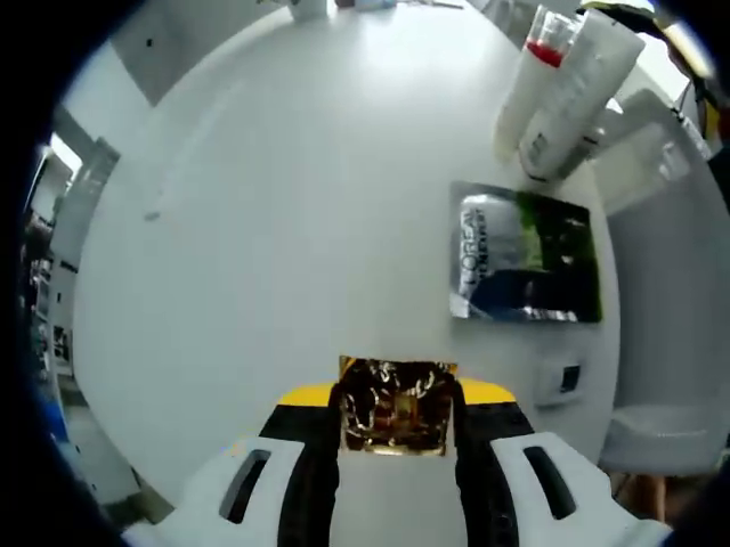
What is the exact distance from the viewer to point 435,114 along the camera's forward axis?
0.718 feet

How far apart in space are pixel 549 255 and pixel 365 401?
0.18 metres

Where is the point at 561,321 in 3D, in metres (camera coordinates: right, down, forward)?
(0.144, 0.034, 0.162)

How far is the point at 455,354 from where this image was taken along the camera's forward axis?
0.534ft

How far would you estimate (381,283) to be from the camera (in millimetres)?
177

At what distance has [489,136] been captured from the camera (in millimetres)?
209

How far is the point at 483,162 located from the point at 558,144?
0.09 metres

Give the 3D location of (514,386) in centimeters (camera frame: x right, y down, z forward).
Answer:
(9.7, 8.1, 15.4)

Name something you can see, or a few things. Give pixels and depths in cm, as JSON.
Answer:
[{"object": "flat foil sachet", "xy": [525, 256], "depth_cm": 17.3}, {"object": "bench", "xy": [308, 205], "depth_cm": 19.6}, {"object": "gold packet", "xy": [395, 406], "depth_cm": 11.4}]

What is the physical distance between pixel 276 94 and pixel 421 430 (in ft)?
1.38

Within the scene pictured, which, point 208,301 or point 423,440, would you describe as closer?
point 423,440

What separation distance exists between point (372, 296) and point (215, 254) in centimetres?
16.2

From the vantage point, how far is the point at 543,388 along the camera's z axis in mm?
152

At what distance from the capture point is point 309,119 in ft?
0.74

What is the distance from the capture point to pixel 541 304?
0.17 m

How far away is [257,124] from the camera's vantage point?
233 millimetres

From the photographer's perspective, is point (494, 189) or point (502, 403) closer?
point (502, 403)

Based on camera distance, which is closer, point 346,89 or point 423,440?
point 423,440
